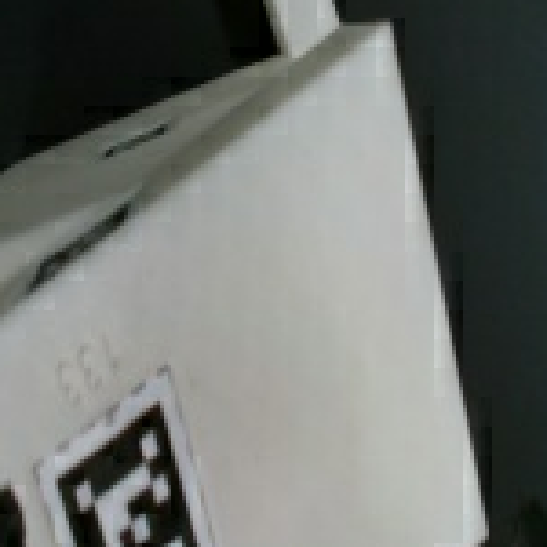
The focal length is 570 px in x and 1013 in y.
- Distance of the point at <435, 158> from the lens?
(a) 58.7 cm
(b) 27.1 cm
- b
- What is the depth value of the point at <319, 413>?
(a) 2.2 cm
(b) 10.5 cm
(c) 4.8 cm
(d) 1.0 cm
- b
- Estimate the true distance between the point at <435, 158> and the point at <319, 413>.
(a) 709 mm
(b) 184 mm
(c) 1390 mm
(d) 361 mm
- b
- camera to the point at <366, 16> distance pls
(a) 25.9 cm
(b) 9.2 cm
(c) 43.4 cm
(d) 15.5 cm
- a
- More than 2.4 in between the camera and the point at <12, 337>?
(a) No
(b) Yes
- b
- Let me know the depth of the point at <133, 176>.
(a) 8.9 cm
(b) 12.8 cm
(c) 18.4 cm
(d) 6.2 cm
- b
